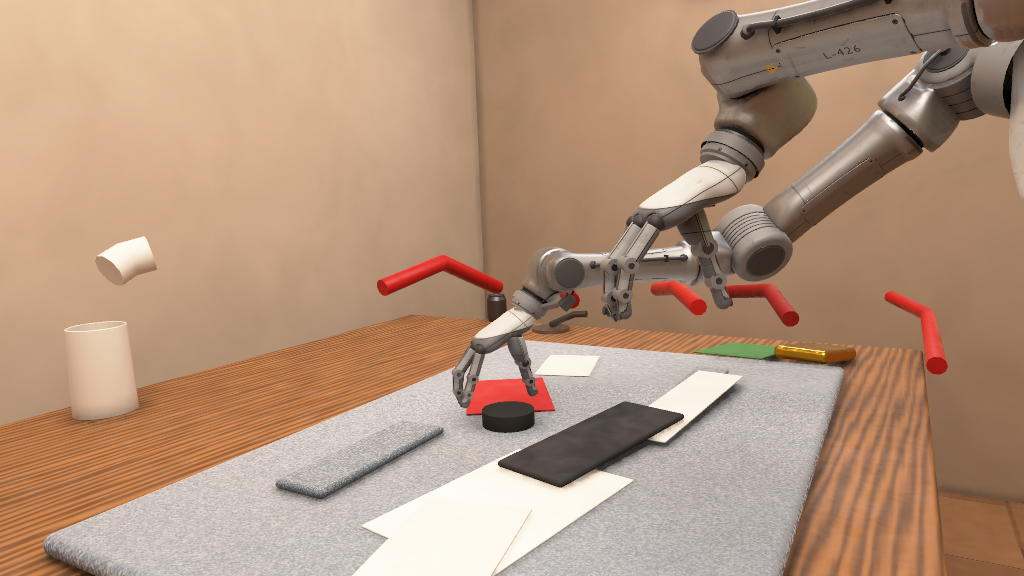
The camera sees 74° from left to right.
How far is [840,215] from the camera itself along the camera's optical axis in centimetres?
254.2

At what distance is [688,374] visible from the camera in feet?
4.57

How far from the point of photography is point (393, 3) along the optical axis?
2.71 meters

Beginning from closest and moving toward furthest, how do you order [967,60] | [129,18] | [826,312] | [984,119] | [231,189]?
1. [967,60]
2. [129,18]
3. [231,189]
4. [984,119]
5. [826,312]

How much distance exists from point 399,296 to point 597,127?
3.708ft

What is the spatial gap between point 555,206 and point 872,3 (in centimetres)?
260.4

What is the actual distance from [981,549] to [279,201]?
8.139 ft

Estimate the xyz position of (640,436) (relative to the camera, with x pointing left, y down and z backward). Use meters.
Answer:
(-0.195, 0.225, -1.027)

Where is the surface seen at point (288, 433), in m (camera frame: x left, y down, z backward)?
(0.408, 0.265, -1.236)

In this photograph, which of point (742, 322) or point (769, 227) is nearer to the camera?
point (769, 227)

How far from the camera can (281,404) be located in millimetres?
1416

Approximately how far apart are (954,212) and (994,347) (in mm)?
490

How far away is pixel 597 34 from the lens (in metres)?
2.91

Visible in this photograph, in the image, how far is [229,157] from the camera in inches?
81.72

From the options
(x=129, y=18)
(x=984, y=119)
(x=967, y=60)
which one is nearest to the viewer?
(x=967, y=60)

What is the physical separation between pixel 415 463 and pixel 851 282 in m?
2.12

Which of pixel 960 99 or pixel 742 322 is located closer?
pixel 960 99

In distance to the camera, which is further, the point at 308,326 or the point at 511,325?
the point at 308,326

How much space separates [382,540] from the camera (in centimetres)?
77.9

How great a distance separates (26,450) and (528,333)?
4.114 ft

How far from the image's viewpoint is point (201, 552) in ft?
2.51

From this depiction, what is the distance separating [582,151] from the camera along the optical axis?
3019 millimetres

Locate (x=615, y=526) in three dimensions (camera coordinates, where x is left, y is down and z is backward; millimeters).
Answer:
(-121, 278, -791)
